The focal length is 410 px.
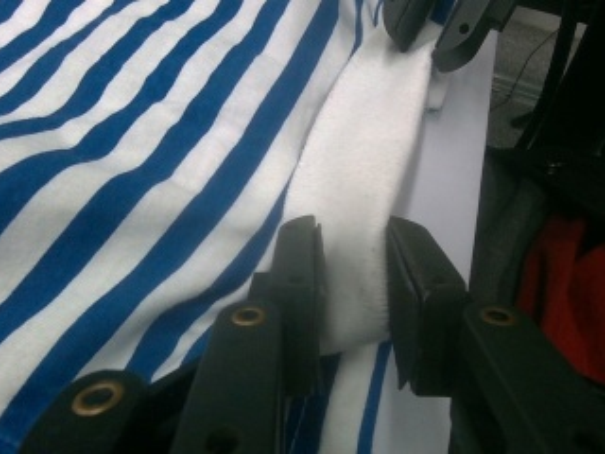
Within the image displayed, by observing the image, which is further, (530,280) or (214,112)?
(530,280)

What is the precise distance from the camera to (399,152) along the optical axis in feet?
0.367

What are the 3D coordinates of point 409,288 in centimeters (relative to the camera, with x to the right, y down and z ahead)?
(2.0, 1.1, 7.5)

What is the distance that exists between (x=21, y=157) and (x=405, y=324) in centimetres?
11.2

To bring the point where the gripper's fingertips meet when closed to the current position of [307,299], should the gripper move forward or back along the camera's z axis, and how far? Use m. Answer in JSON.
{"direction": "back", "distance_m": 0.043}

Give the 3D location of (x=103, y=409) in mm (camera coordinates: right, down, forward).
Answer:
(-26, 24, 53)

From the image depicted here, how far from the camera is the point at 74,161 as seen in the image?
0.121 meters

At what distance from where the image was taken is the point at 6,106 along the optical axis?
0.132 meters

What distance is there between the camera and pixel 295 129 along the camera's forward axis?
0.146m

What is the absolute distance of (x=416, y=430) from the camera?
4.24 inches

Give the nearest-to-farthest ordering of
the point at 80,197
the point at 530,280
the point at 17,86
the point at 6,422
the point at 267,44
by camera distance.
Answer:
the point at 6,422, the point at 80,197, the point at 17,86, the point at 267,44, the point at 530,280

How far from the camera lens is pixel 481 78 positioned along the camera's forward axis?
179 millimetres

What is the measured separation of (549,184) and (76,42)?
0.256 m

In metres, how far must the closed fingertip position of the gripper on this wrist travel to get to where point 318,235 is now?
0.022

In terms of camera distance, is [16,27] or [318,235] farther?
[16,27]

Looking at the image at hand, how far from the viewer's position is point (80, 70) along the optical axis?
143 millimetres

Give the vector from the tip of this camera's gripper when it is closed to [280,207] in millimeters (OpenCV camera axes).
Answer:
(-18, -13, 6)

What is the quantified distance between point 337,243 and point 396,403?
0.048 metres

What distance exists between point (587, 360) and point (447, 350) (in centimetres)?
16.3

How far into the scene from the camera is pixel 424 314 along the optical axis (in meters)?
0.069

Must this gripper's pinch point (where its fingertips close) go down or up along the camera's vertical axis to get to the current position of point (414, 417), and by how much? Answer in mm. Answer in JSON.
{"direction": "down", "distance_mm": 44}

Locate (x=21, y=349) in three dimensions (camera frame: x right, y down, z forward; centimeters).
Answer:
(-6.7, 2.9, 9.8)

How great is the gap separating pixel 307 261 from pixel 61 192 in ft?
0.254

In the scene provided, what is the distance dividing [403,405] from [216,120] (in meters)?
0.107

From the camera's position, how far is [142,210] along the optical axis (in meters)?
0.119

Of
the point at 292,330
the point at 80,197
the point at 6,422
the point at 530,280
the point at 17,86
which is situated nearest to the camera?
the point at 292,330

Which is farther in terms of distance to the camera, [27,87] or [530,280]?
[530,280]
